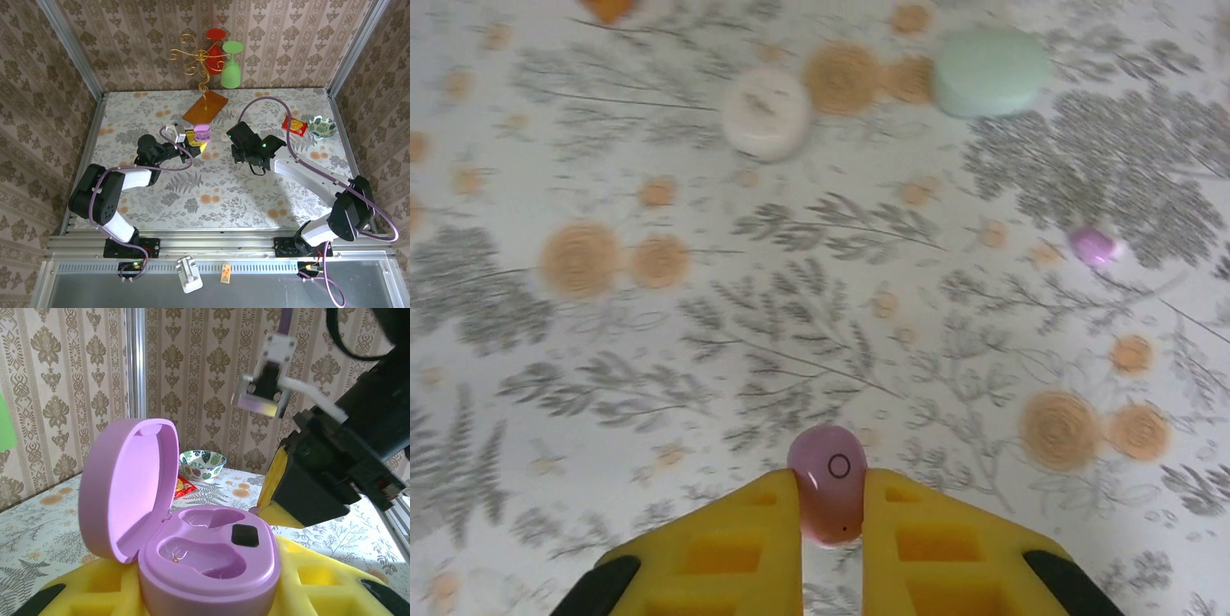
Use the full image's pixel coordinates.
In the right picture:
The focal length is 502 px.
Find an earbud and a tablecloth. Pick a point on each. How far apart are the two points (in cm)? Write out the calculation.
Earbud: pixel (830, 485), depth ≈ 8.6 cm
Tablecloth: pixel (796, 322), depth ≈ 25.7 cm
Offset across the image ≈ 2.8 cm
Depth offset = 25.7 - 8.6 = 17.1 cm
Total distance = √(offset across the image² + depth offset²) = √(2.8² + 17.1²) = 17.3 cm
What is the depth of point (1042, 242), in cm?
26.5
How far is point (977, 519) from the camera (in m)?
0.071
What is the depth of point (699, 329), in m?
0.256
